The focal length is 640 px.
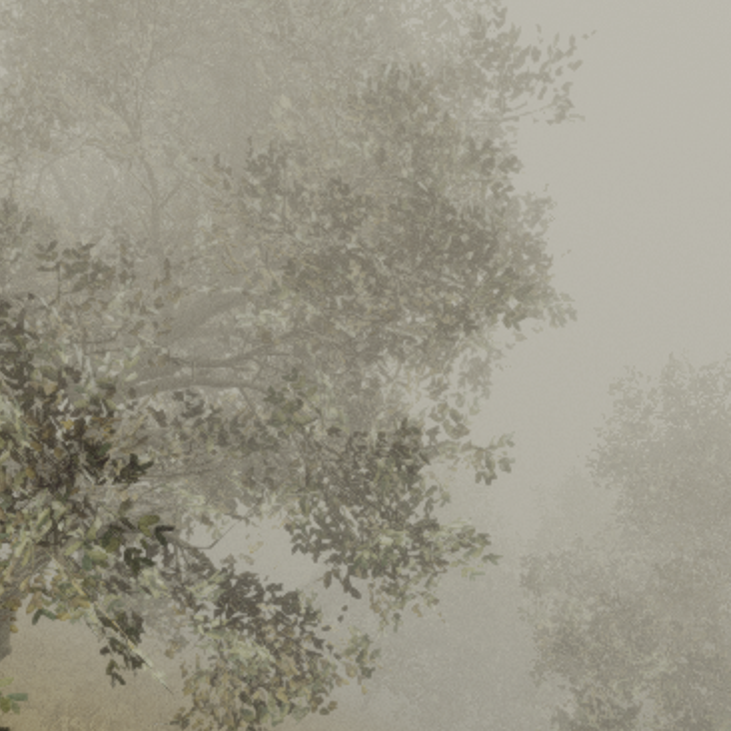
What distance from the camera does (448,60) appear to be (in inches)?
391

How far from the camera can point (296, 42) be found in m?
10.8

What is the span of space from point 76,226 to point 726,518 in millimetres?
18523

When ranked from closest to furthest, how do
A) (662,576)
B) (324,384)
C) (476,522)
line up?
(324,384), (662,576), (476,522)

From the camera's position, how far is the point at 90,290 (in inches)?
311

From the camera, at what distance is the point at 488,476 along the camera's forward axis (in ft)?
28.7

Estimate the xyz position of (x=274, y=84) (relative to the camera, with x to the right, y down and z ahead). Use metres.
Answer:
(-1.54, -4.80, 11.52)

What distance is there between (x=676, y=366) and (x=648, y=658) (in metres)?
8.70

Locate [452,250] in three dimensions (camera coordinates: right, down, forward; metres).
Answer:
(1.11, -1.40, 8.11)

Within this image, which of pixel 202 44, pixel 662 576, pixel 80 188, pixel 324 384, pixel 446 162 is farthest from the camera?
pixel 80 188

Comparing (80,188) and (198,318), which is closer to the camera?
(198,318)

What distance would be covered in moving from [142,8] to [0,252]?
17.2 feet

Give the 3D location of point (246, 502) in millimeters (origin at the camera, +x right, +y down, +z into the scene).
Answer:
(-2398, 2834, 12926)

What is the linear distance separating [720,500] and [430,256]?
1311 centimetres

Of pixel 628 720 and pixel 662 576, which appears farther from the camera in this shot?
pixel 662 576

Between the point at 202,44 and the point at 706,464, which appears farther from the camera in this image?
the point at 706,464

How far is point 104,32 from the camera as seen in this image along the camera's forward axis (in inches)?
438

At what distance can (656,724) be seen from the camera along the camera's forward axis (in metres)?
14.8

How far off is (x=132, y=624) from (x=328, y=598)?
32.4 metres

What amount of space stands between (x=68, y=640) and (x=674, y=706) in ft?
58.5

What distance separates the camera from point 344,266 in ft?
28.7

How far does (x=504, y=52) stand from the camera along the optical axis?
9.22 m
